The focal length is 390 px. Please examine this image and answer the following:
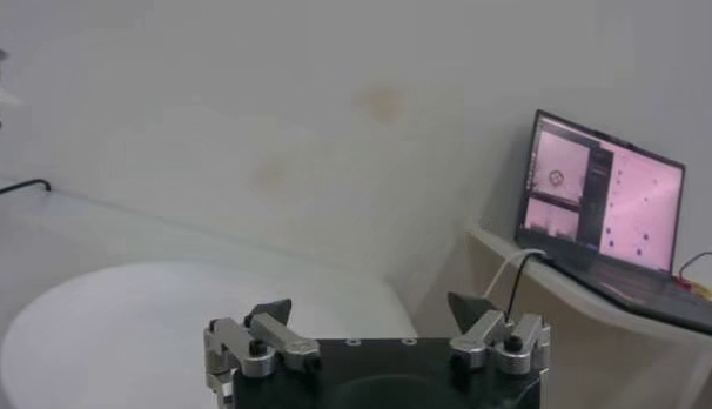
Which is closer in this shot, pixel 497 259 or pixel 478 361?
pixel 478 361

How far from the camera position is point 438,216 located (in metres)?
0.768

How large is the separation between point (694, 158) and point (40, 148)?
4.165 feet

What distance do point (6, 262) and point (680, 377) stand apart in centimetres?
127.3

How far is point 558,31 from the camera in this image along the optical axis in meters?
0.721

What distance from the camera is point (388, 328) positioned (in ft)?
1.840

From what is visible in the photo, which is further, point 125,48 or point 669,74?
point 669,74

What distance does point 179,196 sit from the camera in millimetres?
692

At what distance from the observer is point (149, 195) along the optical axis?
0.685m

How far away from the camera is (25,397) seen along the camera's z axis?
248 millimetres

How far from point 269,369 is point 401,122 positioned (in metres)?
0.623

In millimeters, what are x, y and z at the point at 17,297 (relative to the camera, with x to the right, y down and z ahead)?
(-337, 93, 376)

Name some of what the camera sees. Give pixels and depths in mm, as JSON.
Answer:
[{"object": "bare white plate", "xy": [152, 320], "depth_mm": 396}, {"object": "laptop", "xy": [604, 190], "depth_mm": 725}]

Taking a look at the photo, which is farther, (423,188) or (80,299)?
(423,188)

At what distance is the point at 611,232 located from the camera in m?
0.715

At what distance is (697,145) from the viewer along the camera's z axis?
81.6 cm

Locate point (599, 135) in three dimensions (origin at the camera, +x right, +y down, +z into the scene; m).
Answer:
(0.468, -0.132, 0.742)

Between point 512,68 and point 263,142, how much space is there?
1.572 feet
